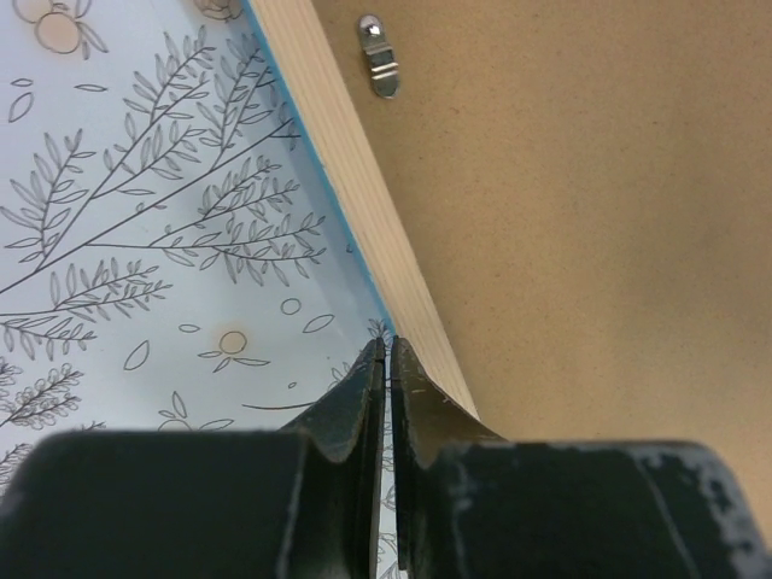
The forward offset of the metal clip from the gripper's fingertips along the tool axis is 0.058 m.
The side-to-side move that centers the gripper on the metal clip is 0.003 m to the left.
